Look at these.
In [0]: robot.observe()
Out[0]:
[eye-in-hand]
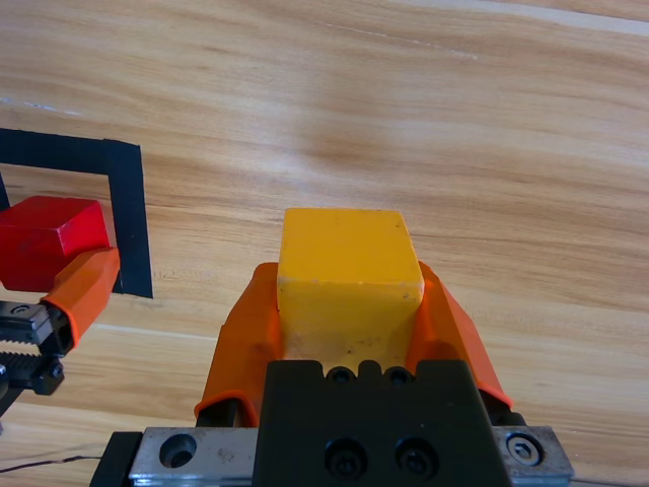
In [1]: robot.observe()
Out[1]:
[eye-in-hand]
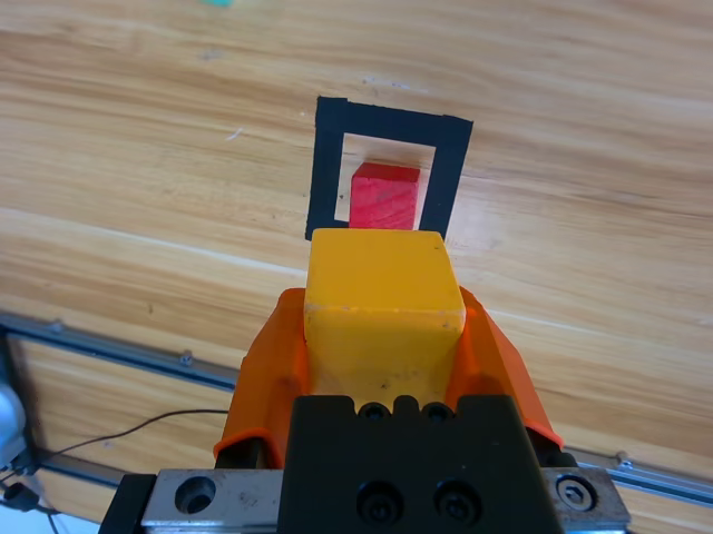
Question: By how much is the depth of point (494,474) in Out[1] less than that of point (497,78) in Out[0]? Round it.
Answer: 12 centimeters

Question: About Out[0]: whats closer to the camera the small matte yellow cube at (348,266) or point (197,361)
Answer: the small matte yellow cube at (348,266)

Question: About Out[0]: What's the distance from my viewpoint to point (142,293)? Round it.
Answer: 26 centimeters

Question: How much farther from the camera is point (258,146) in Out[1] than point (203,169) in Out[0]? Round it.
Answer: 9 centimeters

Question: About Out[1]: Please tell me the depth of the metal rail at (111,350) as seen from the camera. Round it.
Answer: 40 centimeters

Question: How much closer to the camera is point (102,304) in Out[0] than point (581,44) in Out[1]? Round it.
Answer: 4 centimeters

